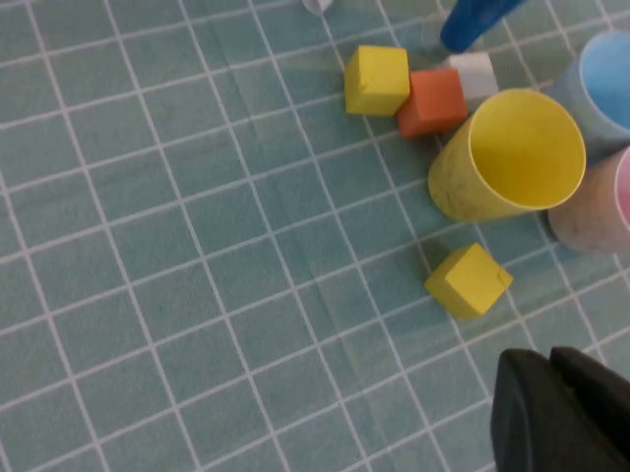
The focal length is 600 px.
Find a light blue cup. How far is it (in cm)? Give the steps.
Pixel: (578, 88)
Edge pixels: (588, 41), (588, 159)
Span in pixels = 159 − 41 = 118 px
True span ≈ 7.8 cm
Distance from the camera = focal length × true span / span in pixels = 600 × 7.8 / 118 = 39.7 cm
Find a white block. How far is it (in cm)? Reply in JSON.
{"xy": [477, 79], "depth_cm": 42.9}
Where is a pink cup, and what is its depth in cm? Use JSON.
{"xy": [592, 221], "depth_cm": 39.2}
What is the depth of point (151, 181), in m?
0.391
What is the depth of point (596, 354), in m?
0.435
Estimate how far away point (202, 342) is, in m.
0.375
